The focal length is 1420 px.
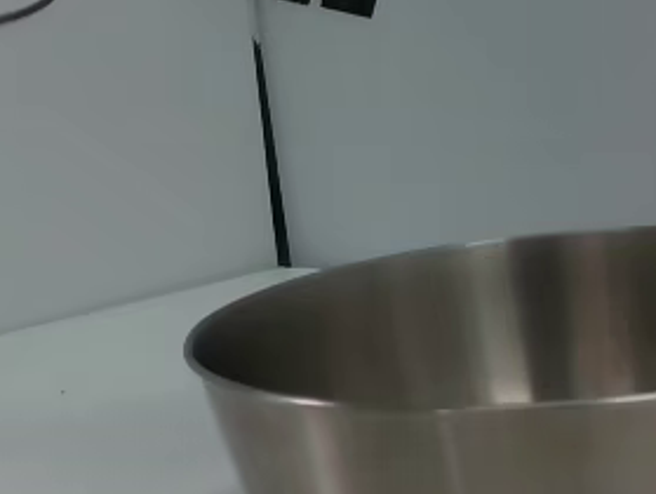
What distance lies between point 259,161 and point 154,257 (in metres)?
0.112

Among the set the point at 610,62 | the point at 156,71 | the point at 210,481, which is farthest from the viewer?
the point at 156,71

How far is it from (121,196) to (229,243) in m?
0.095

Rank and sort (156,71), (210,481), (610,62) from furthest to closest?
1. (156,71)
2. (610,62)
3. (210,481)

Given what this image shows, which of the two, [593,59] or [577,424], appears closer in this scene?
[577,424]

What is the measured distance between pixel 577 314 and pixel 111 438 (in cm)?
25.9

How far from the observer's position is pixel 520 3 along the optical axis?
837 mm

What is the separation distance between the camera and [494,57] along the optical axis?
2.825 feet

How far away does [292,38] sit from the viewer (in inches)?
39.92

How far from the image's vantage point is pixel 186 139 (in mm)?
1014

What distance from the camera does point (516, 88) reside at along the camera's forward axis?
85.1 centimetres

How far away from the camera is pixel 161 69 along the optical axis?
0.999 meters

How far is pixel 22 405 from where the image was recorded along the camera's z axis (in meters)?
0.754

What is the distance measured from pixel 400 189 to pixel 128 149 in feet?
0.639

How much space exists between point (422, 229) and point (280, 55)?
0.600 ft

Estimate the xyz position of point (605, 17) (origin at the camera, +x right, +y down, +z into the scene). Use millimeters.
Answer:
(150, -125, 789)

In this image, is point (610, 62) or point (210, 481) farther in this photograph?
point (610, 62)

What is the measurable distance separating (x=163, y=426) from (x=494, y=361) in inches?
8.92

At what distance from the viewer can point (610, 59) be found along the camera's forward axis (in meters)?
0.792

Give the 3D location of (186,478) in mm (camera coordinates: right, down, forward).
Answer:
(-60, 98, 602)

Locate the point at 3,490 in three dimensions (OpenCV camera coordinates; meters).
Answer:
(-0.141, 0.106, 0.615)

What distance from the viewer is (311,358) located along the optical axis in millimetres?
496
